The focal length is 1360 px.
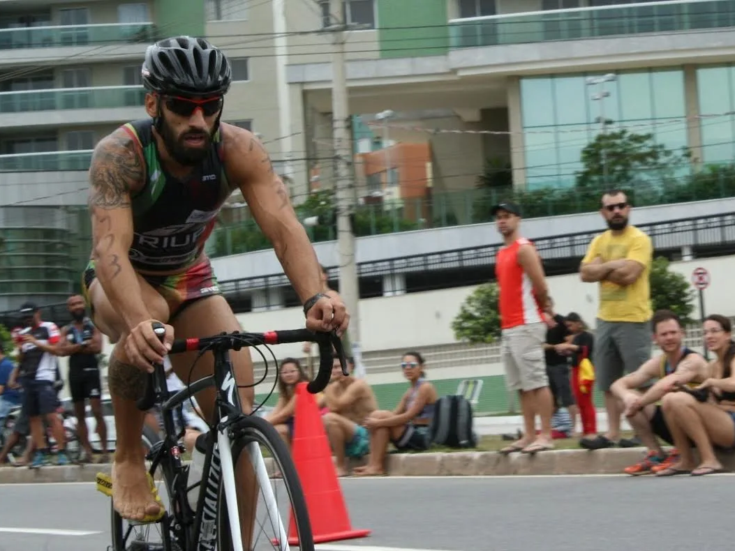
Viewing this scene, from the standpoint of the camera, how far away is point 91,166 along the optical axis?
4872 millimetres

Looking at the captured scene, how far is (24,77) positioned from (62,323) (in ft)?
43.6

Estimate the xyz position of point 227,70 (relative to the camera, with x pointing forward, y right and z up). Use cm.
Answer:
(458, -47, 69)

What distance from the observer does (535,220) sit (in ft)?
133

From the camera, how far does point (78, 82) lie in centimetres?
5496

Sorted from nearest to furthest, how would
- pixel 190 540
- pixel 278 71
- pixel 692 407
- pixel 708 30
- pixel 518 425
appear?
pixel 190 540 < pixel 692 407 < pixel 518 425 < pixel 708 30 < pixel 278 71

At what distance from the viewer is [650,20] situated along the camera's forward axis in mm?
41460

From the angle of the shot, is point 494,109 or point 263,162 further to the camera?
point 494,109

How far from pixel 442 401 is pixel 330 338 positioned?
8338mm

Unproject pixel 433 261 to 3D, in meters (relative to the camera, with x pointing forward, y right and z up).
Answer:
(40.93, 1.98, 0.43)

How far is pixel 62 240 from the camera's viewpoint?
51.9m

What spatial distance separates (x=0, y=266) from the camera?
50814mm

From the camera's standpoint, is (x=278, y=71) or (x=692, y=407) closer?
(x=692, y=407)

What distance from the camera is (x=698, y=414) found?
9731 mm

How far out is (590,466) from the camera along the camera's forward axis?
1077 centimetres

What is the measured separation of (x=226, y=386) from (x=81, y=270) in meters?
48.0

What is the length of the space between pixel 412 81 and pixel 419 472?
31976 mm

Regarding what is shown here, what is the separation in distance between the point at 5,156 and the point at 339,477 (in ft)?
146

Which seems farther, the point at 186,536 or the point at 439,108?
the point at 439,108

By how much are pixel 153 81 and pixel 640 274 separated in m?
7.10

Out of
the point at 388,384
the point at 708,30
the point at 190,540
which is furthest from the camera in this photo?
the point at 708,30

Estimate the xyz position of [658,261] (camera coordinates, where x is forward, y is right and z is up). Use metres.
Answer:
(30.28, 6.50, 0.32)

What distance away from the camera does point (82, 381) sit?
14843 millimetres
